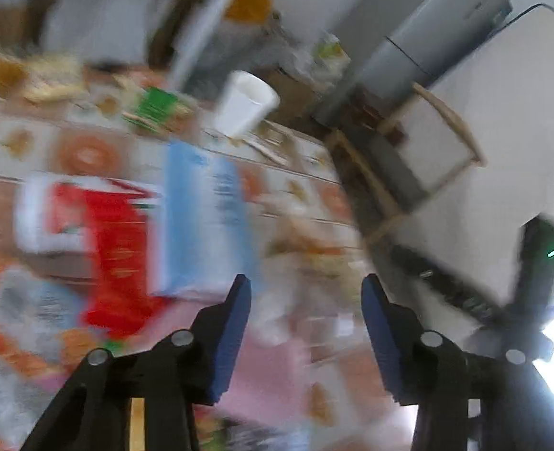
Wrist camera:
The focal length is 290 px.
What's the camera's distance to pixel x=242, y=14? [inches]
50.4 inches
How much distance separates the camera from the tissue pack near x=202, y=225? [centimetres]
19.9 centimetres
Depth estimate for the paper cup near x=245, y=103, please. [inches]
14.7 inches
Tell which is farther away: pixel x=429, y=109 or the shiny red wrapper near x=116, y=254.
pixel x=429, y=109
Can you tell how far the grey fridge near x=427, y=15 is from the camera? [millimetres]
1166 millimetres
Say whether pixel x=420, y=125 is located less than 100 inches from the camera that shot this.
yep
